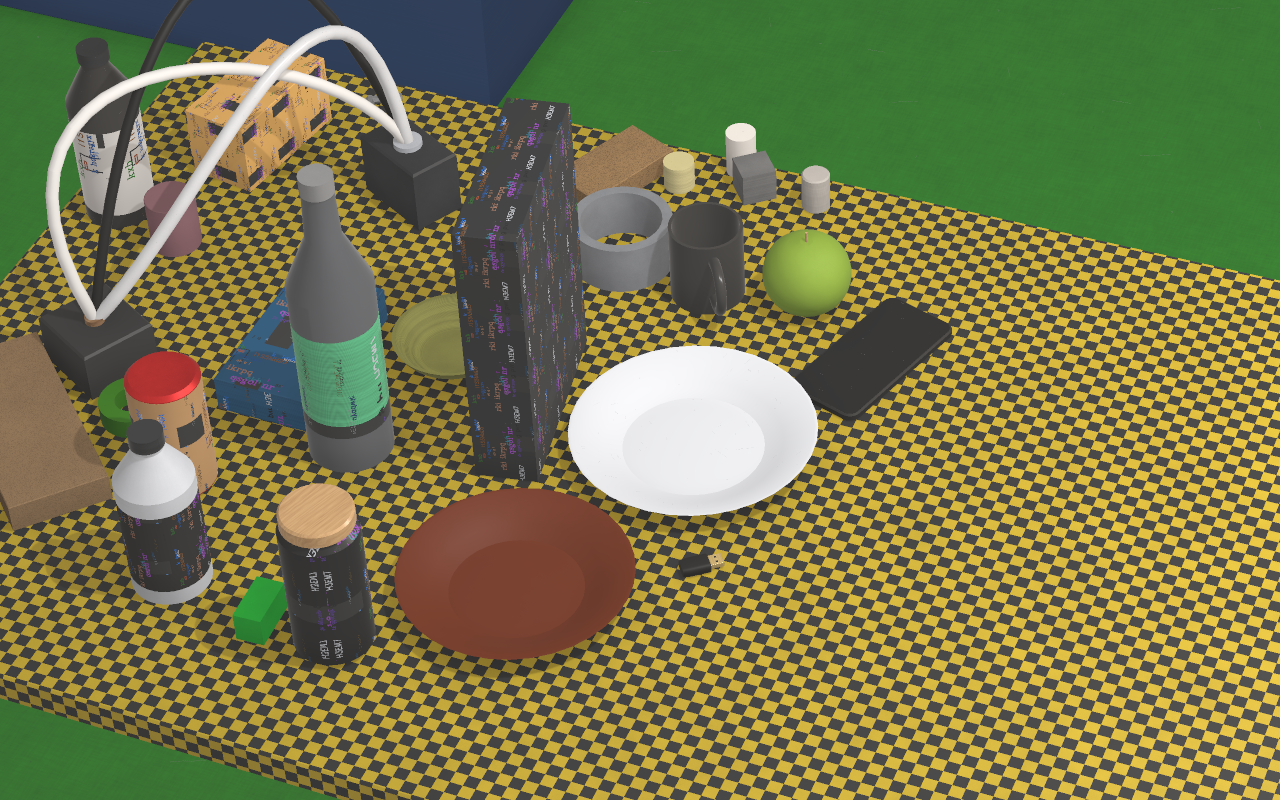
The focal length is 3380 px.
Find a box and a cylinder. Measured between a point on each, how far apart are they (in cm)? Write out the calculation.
Box: at (520, 288), depth ≈ 277.9 cm
Cylinder: at (679, 172), depth ≈ 319.6 cm
Offset across the image ≈ 18.4 cm
Depth offset = 319.6 − 277.9 = 41.7 cm
Total distance = √(offset across the image² + depth offset²) = √(18.4² + 41.7²) = 45.6 cm
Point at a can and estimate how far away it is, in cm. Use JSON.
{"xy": [175, 407], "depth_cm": 285.4}
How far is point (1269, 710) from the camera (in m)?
2.69
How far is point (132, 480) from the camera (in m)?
2.76
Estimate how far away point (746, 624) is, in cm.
279.0
